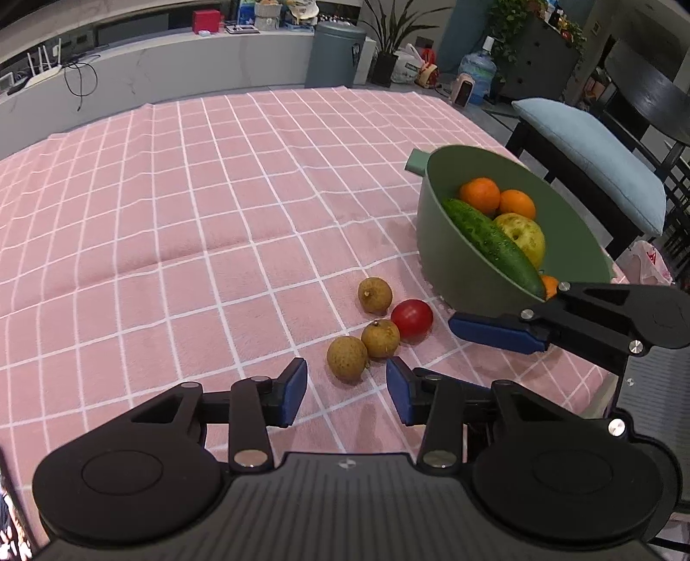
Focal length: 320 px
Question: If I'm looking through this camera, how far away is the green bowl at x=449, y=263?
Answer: About 21.4 cm.

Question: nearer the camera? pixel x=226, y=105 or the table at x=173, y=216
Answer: It looks like the table at x=173, y=216 is nearer.

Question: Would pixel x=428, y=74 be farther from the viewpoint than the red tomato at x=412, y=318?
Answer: Yes.

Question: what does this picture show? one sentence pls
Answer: A robot gripper is over a pink checked tablecloth with a few small round fruits on it and a green bowl of produce to the right.

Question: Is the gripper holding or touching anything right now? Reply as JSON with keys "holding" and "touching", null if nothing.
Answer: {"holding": null, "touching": null}

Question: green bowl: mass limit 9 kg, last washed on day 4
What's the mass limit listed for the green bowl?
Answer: The green bowl's mass limit is 9 kg.

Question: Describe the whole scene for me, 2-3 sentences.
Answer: A black gripper with dark blue pads reaches over a table covered in a pink cloth with white grid lines. Three small brownish round fruits and a red tomato-like one sit on the cloth, next to a green bowl holding orange, yellow and green produce. Behind the table are a grey bin, a potted plant, a water bottle and a dark chair with a light blue cushion.

